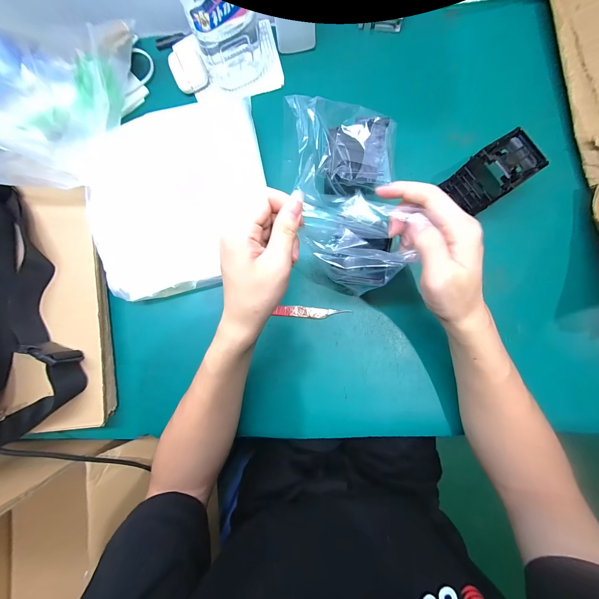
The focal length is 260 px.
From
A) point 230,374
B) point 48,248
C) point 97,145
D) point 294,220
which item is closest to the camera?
point 294,220

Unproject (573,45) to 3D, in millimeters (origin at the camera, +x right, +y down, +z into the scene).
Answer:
(345, -320, 323)

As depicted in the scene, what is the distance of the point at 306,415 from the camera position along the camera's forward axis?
0.340m

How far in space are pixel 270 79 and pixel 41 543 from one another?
1.100 meters

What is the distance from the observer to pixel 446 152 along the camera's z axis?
34.9 centimetres

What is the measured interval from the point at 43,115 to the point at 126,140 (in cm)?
8.2

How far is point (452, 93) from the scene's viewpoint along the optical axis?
14.35 inches

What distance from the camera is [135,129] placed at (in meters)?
0.336

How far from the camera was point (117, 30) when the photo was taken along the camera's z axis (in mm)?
312

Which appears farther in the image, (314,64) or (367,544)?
(314,64)

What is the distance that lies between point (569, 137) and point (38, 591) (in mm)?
1326

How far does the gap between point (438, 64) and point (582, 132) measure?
0.206 meters

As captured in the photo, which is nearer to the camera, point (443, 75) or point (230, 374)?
point (230, 374)

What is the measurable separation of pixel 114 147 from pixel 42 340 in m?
0.264

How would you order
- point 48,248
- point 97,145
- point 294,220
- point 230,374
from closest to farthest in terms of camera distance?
1. point 294,220
2. point 230,374
3. point 97,145
4. point 48,248

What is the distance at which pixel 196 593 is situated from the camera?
0.756 ft

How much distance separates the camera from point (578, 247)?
32.7 centimetres

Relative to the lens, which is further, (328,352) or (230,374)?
(328,352)

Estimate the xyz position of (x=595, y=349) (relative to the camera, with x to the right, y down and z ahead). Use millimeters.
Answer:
(374, 64, 324)

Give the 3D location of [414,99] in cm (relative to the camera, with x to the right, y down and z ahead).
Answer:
(16.9, -29.5, 37.7)

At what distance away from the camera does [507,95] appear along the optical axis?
0.352 meters

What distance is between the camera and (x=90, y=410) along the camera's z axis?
0.322 metres

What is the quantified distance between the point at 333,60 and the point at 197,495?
600 millimetres
